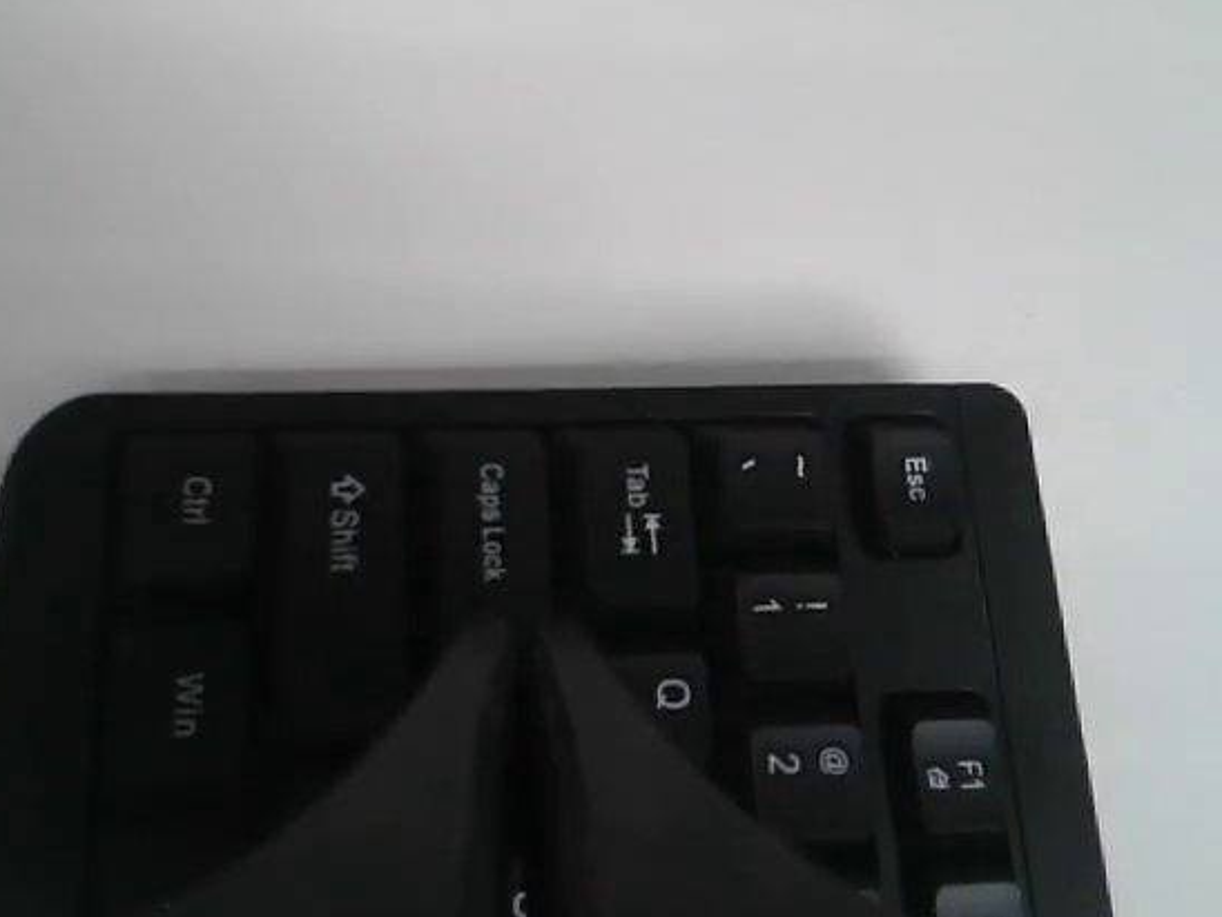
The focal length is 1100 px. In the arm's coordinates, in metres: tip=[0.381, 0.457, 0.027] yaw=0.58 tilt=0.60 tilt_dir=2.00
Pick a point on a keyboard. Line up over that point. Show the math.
Keyboard: at (808, 572)
Spot straight below the gripper: (487, 742)
Offset right in the image ≈ 0.039 m
Offset up in the image ≈ 0.022 m
Image right, in the arm's axes = (cos(yaw), sin(yaw)) = (cos(0.58), sin(0.58)) = (0.836, 0.548)
Image up, in the arm's axes = (-sin(yaw), cos(yaw)) = (-0.548, 0.836)
Move = offset right × image right + offset up × image up = 0.039 × (0.836, 0.548) + 0.022 × (-0.548, 0.836) = (0.021, 0.040) m
New position = tip + move = (0.381, 0.457) + (0.021, 0.040) = (0.402, 0.497) m
Distance to move = √(0.021² + 0.040²) = 0.045 m
Lined up before moving (within 0.02 m)? 0.045 ≥ 0.02, so no
